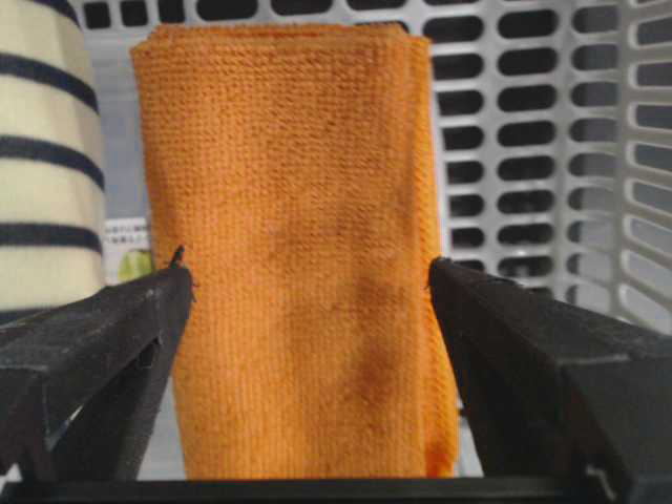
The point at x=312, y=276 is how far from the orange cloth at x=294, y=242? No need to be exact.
Taking depth into account, the orange cloth at x=294, y=242 and the point at x=312, y=276 are 10 mm apart.
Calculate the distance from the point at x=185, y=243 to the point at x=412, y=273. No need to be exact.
Between the point at x=185, y=243 and the point at x=412, y=273, the distance is 55 mm.
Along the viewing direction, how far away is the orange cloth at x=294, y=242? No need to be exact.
The camera sees the orange cloth at x=294, y=242 at a depth of 162 mm.
